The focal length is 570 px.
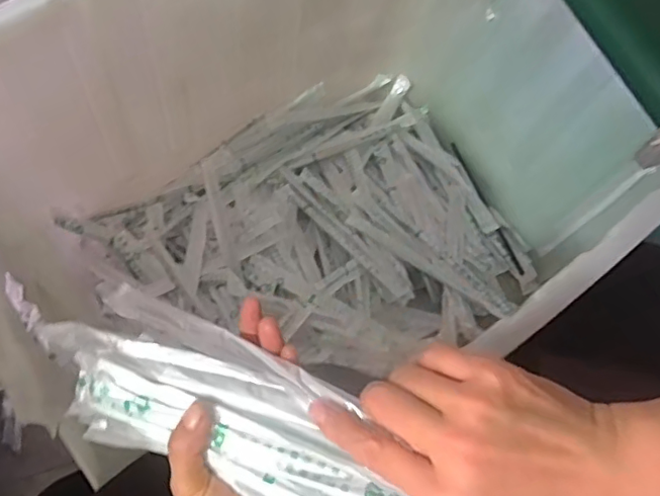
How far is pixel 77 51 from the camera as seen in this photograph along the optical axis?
1.973 ft

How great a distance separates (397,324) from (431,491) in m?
0.584

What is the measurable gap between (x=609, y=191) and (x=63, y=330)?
2.295 feet

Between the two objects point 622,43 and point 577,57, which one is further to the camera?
point 577,57

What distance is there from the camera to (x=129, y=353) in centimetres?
33.2

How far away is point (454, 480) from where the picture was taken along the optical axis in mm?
250

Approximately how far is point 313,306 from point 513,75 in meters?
0.422

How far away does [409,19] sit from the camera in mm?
929

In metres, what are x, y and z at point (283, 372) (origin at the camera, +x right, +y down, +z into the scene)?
(-0.028, 0.070, 0.321)

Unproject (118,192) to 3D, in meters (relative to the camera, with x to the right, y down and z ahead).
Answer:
(-0.315, -0.082, 0.816)

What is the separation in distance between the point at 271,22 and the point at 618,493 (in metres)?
0.670

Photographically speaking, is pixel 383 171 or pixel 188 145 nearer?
pixel 188 145

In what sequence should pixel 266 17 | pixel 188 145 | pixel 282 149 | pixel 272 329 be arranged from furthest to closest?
pixel 282 149, pixel 188 145, pixel 266 17, pixel 272 329

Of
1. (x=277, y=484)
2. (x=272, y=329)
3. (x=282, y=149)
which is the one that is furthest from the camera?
(x=282, y=149)

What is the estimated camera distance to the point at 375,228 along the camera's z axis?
0.897m

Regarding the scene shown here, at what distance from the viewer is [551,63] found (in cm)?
79.0

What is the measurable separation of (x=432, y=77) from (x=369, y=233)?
0.279m

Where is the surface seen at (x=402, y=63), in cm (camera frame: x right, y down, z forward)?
(11.1, -30.0, 98.8)

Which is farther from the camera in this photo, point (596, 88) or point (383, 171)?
point (383, 171)

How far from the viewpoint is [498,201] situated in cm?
97.4

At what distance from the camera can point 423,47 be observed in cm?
94.5

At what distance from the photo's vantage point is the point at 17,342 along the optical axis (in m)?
0.410

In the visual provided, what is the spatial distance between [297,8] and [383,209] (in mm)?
323
